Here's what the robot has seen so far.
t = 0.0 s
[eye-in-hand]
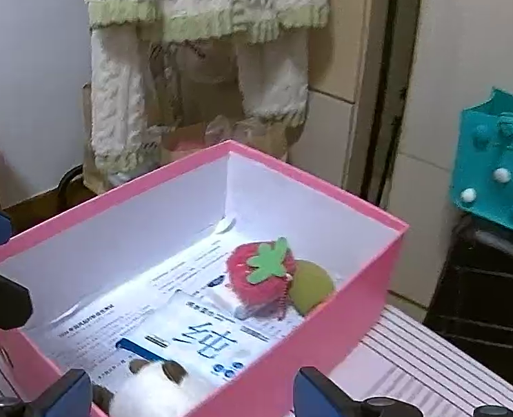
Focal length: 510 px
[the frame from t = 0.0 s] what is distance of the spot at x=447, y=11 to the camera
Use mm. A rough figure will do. About 941 mm.
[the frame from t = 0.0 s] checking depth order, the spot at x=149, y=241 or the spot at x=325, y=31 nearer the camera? The spot at x=149, y=241.
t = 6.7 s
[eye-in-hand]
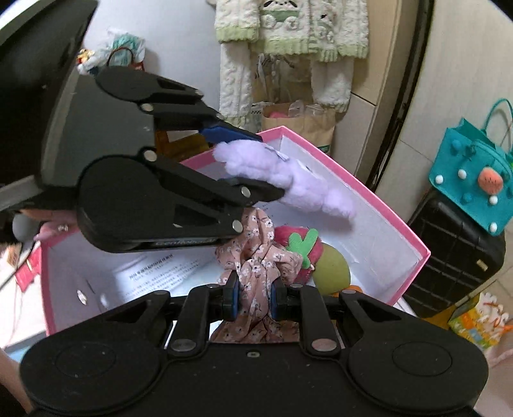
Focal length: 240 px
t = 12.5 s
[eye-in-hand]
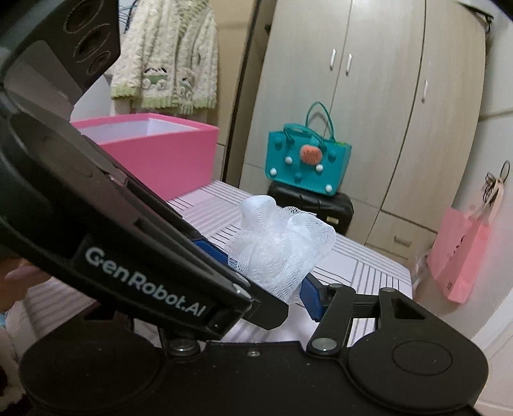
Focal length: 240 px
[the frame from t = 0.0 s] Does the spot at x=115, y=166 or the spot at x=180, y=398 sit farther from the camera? The spot at x=115, y=166.
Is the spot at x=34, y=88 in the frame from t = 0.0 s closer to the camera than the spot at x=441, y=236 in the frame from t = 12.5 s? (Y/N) N.
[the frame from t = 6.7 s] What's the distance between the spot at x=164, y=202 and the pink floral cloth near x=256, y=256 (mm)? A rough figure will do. About 59 mm.
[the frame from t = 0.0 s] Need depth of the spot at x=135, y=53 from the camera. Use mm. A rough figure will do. About 1005 mm.
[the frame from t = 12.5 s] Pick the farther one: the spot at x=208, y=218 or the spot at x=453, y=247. The spot at x=453, y=247.
